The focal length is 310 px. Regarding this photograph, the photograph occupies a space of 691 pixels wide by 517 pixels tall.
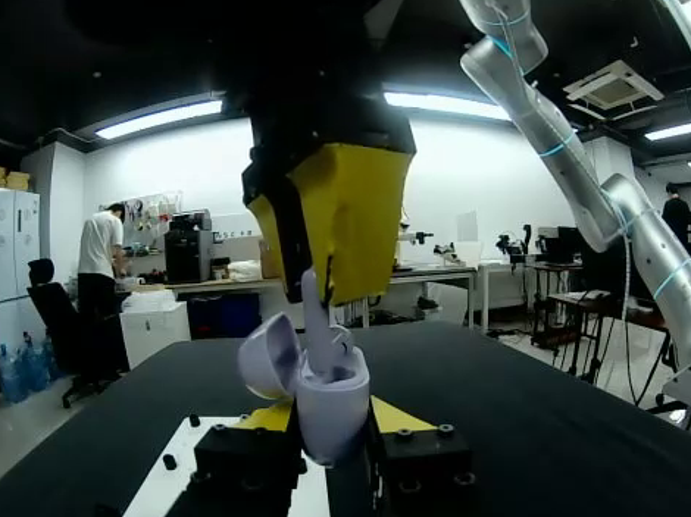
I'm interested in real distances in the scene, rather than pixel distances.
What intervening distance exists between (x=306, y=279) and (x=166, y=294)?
2352mm

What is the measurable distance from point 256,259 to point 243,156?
1134 mm

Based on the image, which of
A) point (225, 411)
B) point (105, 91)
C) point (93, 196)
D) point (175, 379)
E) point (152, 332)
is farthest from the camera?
point (93, 196)

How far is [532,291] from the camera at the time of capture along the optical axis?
3.24 meters

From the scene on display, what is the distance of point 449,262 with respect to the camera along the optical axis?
2536 mm

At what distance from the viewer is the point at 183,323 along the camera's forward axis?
208.0 cm

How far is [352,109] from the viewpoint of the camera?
0.06m

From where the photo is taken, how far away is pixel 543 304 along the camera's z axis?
8.385ft

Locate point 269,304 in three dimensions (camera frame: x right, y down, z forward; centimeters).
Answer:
(-75.0, 45.4, 299.3)

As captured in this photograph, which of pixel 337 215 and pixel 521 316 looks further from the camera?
pixel 521 316

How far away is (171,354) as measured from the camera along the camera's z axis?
546 millimetres

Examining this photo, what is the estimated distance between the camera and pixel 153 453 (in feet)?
0.73

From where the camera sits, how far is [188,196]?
2977 millimetres

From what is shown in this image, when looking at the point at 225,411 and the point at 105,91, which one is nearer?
the point at 225,411

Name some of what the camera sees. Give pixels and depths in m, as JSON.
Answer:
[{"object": "lavender earbud case", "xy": [338, 406], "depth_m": 0.083}, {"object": "white earbud", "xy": [318, 310], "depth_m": 0.082}]

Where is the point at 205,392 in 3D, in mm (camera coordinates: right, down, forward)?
(-199, 187, 377)

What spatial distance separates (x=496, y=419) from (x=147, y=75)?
11.838 ft

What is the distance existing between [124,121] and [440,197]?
3.49 m
